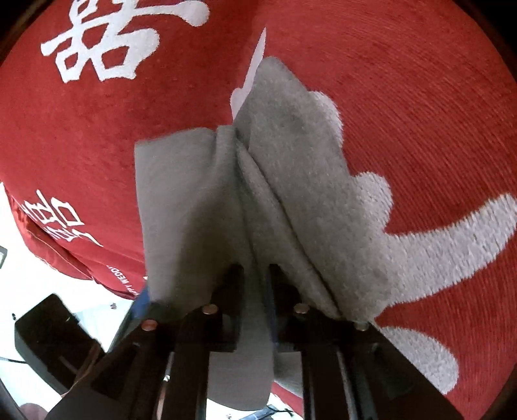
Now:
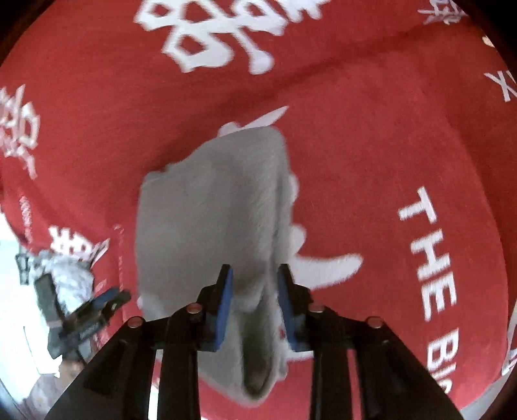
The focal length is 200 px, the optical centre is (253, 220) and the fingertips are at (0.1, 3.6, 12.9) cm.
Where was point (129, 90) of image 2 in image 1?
[108, 129]
